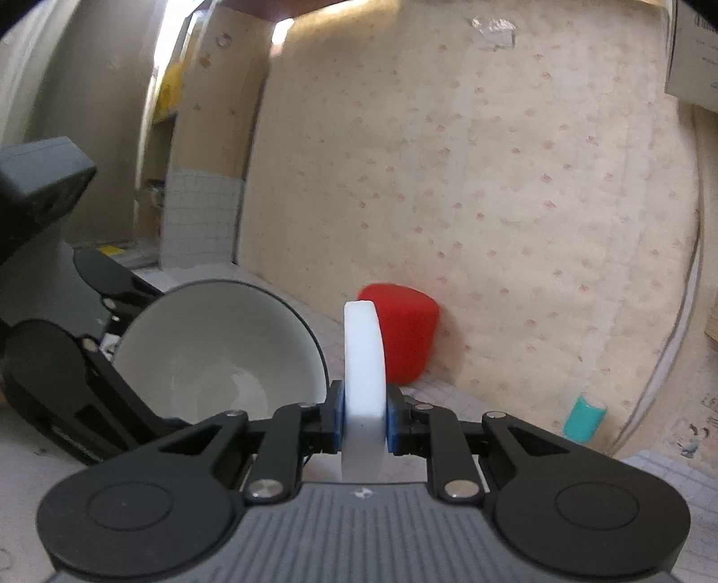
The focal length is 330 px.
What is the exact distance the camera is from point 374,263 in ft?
1.20

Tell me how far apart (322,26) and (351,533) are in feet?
1.81

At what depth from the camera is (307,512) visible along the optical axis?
5.0 centimetres

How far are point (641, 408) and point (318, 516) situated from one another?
279 millimetres

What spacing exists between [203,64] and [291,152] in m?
0.22

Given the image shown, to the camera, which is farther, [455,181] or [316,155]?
[316,155]

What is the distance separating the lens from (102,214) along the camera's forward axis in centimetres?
50.1

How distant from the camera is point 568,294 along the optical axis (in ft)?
0.78

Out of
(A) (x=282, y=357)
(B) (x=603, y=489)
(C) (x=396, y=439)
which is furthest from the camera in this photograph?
(A) (x=282, y=357)

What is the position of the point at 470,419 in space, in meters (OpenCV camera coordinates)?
(0.094, 0.094, 0.269)

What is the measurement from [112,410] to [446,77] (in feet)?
1.20

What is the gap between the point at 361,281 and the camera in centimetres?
38.4

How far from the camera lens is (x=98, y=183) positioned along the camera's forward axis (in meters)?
0.46

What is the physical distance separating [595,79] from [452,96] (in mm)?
141

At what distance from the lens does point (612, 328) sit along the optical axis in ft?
0.70

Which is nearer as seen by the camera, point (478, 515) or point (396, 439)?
point (478, 515)

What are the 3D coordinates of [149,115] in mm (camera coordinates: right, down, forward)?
(-430, -394, 481)

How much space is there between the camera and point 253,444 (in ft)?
0.27

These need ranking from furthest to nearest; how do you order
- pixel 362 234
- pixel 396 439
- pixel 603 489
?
pixel 362 234 → pixel 396 439 → pixel 603 489

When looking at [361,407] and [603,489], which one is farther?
[361,407]

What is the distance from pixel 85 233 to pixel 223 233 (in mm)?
326

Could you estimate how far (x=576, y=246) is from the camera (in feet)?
0.74

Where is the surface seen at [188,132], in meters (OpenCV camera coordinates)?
(-0.264, -0.271, 0.400)
